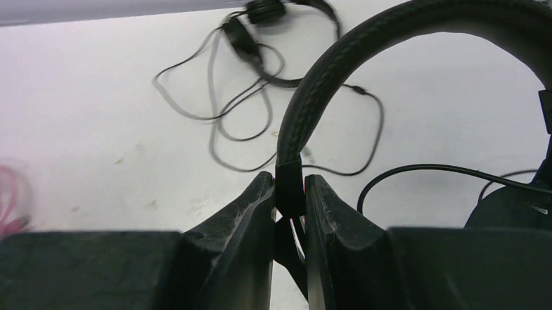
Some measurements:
**Which way is the thin black headset at (264, 11) from the gripper, left or right?**
Left

**Tell me the along-axis distance from the gripper's tips to the thin black headset at (264, 11). Round it. Don't use digits.**
Fifteen inches

